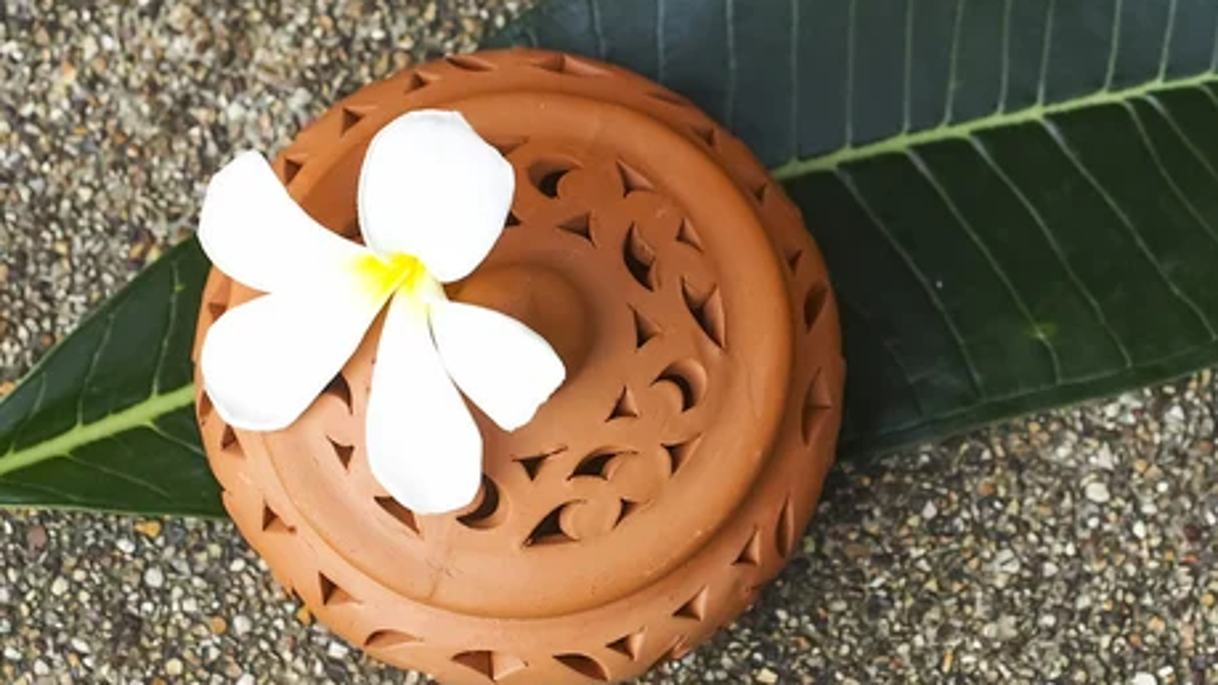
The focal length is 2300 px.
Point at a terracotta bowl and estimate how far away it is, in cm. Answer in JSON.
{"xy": [630, 407], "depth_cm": 45.1}
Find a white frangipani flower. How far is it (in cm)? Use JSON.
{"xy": [354, 282], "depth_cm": 39.9}
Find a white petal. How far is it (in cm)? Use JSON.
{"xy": [420, 418], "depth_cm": 39.4}
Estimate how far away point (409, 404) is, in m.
0.394
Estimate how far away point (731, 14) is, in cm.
54.8
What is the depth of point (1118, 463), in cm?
57.9
